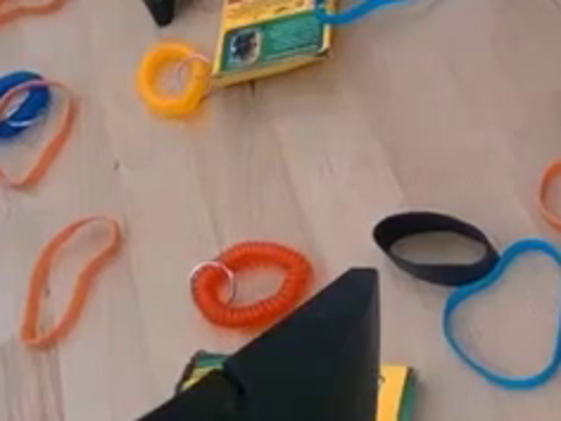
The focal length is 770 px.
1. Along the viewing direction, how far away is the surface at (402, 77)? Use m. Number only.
0.394
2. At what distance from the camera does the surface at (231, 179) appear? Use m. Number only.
0.414
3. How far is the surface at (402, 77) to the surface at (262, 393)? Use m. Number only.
0.341
